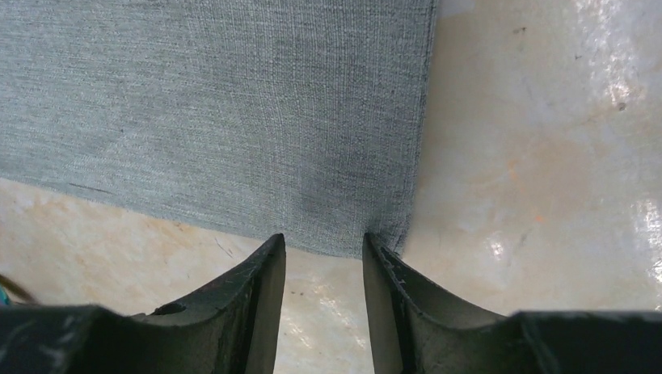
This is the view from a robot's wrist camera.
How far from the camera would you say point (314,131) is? 13.7 centimeters
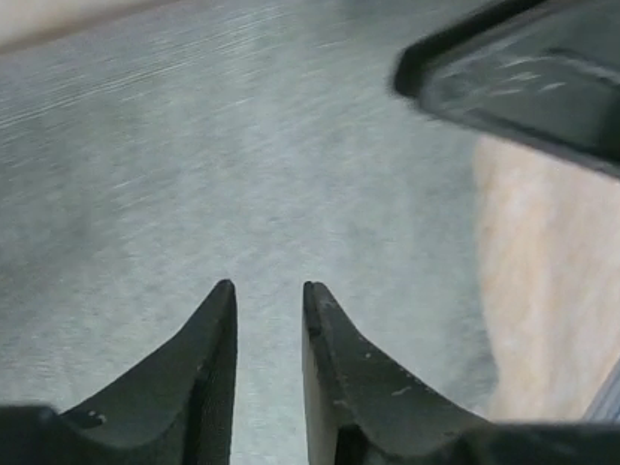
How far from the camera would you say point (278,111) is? 21.2 centimeters
